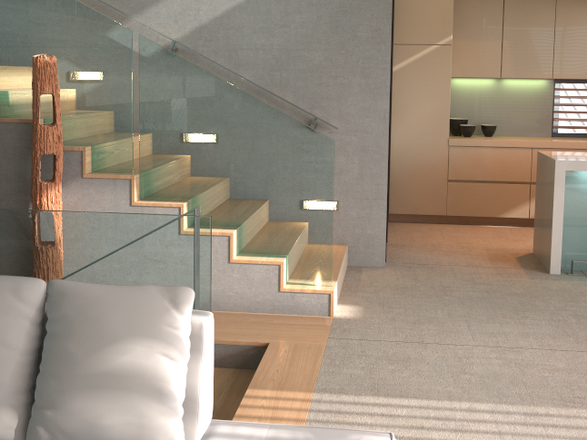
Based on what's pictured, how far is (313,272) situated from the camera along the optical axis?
5.18m

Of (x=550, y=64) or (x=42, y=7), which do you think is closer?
(x=42, y=7)

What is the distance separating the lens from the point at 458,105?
876cm

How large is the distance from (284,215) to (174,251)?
7.02 ft

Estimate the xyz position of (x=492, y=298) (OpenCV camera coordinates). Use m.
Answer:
(1.37, 0.54, 5.59)

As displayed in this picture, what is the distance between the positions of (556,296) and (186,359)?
3.92m

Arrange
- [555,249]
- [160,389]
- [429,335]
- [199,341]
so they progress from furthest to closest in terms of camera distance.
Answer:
[555,249] → [429,335] → [199,341] → [160,389]

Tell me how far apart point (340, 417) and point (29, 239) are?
155cm

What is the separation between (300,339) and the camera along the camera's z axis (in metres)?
4.68

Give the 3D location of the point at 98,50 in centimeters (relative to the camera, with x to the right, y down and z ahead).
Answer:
(-125, -109, 511)

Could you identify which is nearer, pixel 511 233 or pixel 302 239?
pixel 302 239

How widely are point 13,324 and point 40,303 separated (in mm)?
98

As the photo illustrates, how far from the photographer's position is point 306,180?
200 inches

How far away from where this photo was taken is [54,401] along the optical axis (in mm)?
2385

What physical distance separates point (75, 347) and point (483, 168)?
6.46 meters

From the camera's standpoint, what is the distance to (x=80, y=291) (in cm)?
245

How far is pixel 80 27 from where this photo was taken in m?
5.10

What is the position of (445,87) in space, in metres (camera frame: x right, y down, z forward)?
(1.56, -1.36, 8.15)

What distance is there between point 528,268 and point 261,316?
8.28ft

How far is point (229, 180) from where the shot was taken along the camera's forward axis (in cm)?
515

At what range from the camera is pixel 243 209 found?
5166 millimetres

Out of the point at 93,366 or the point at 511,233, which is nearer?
the point at 93,366

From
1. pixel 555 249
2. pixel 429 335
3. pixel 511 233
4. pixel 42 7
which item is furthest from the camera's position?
pixel 511 233
